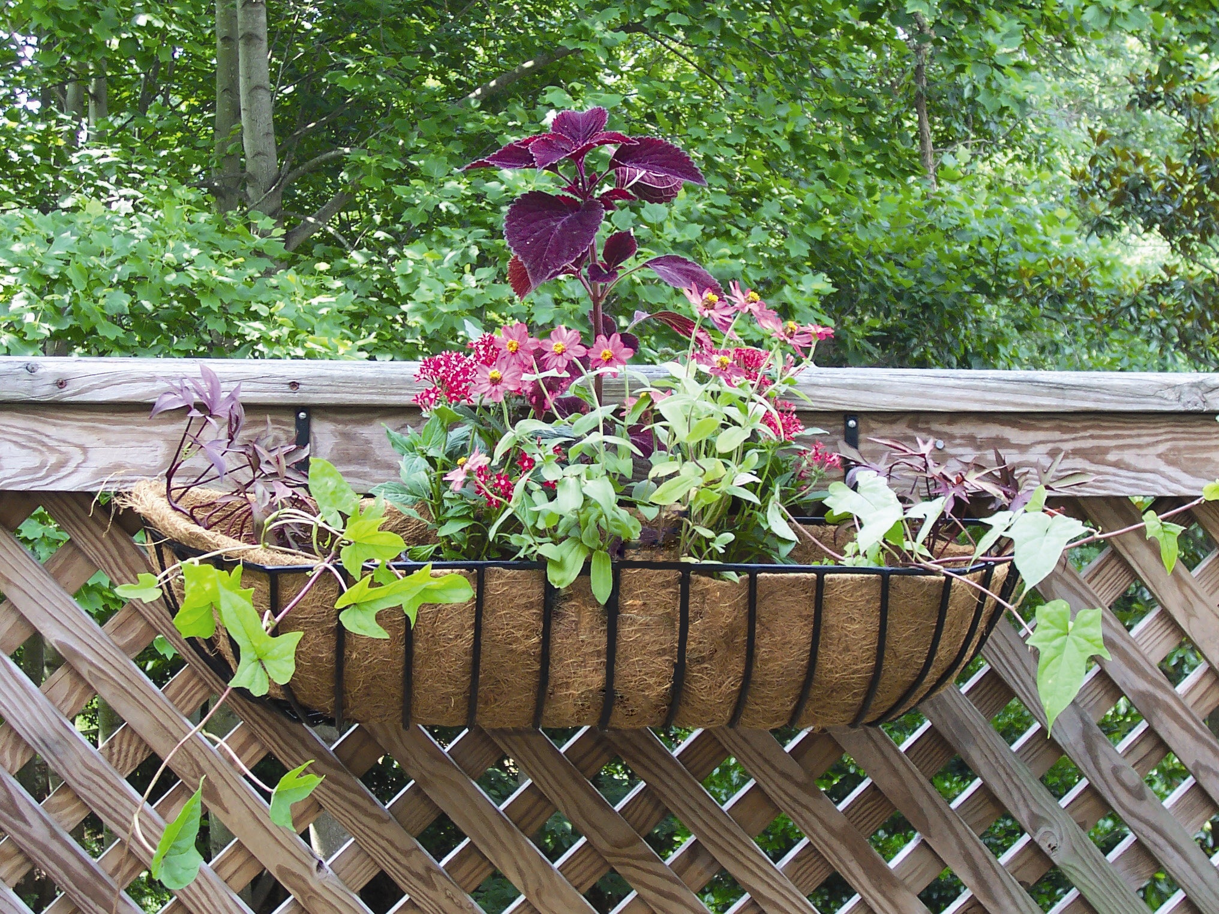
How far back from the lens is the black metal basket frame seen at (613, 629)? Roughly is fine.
4 feet
